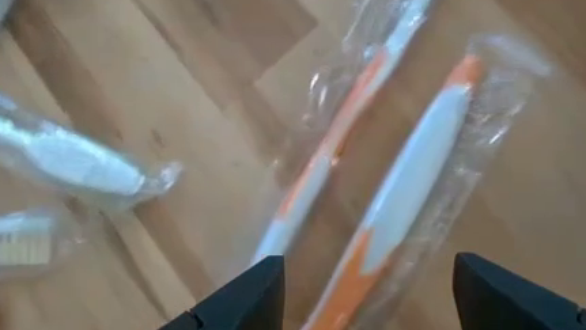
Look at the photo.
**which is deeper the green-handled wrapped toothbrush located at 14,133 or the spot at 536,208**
the green-handled wrapped toothbrush located at 14,133

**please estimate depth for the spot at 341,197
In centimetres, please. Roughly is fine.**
13 cm

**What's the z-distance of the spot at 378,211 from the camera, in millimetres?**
123 mm

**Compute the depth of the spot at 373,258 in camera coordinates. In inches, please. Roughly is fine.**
5 in

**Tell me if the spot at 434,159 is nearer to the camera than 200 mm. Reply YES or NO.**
YES

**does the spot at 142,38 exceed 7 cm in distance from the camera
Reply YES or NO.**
YES

